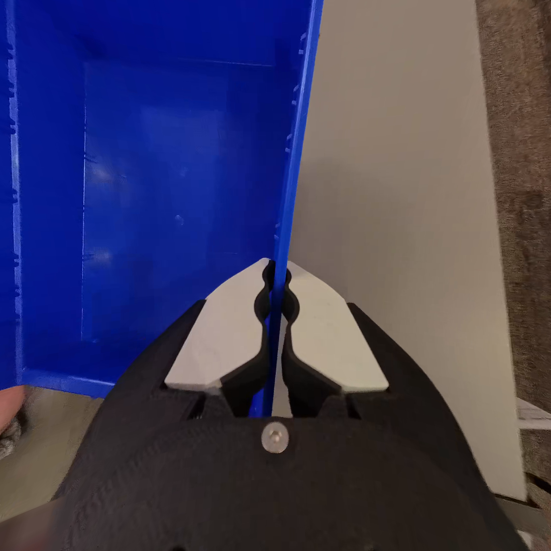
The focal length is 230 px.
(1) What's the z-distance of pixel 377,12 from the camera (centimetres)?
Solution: ~25 cm
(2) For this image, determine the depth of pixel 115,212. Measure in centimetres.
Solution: ~21 cm
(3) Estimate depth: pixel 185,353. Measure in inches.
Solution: ~3 in
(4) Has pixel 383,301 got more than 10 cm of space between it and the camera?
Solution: yep
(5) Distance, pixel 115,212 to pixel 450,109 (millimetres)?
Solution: ~330 mm
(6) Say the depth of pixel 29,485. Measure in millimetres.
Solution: ~278 mm
